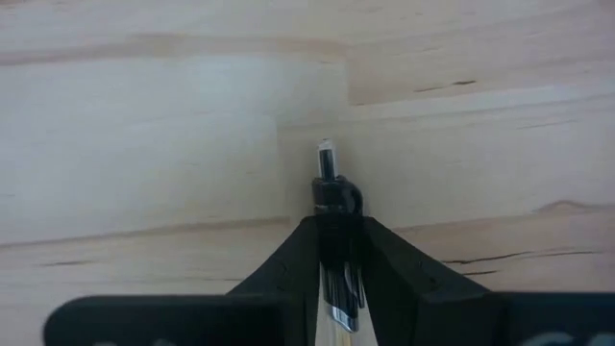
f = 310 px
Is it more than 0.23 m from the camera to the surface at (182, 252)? no
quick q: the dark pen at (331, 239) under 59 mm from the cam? no
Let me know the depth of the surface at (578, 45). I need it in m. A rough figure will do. Maybe 0.09 m.
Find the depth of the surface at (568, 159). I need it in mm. Estimated at 97 mm.
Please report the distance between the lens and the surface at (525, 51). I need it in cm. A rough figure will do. The camera is 9 cm from the surface at (525, 51).
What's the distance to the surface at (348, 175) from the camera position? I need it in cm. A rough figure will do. 10 cm.
